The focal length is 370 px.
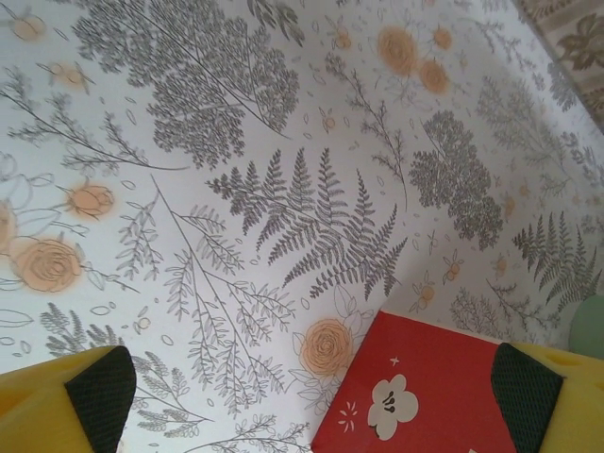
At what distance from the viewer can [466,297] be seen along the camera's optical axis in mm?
320

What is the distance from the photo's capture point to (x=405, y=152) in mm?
297

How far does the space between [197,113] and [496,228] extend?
0.280m

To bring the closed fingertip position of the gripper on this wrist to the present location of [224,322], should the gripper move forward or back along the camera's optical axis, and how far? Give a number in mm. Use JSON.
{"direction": "forward", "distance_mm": 134}

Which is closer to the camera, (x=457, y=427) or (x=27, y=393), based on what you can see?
(x=27, y=393)

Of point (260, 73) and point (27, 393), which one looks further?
point (260, 73)

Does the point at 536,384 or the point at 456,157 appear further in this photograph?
the point at 456,157

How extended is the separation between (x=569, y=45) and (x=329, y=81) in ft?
1.075

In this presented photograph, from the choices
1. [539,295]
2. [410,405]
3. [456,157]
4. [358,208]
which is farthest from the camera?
[539,295]

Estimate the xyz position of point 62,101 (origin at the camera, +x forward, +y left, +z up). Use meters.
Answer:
(0.195, 0.130, 0.067)

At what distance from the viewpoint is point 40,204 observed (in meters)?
0.189

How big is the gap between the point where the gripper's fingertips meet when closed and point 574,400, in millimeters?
55

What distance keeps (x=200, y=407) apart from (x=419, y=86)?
0.290 m

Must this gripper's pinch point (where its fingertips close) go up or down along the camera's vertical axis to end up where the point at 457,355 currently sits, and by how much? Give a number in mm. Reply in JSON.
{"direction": "down", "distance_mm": 36}

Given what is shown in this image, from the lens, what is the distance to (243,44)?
0.240 meters

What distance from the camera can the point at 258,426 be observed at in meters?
0.234

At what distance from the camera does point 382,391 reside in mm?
223

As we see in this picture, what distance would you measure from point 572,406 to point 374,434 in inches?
6.54

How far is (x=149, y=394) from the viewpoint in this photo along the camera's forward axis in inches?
8.16

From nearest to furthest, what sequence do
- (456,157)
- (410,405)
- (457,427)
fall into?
(457,427) < (410,405) < (456,157)

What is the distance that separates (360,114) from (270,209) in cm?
10.4

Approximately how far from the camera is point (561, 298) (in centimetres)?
38.1

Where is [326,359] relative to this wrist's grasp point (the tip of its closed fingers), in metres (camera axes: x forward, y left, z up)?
(0.164, -0.013, -0.058)

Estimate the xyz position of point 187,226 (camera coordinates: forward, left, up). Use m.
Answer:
(0.220, 0.071, 0.001)

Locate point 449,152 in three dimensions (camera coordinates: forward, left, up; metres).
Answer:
(0.318, -0.125, 0.065)

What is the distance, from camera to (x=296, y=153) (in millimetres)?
254

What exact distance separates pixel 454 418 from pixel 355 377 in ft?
0.275
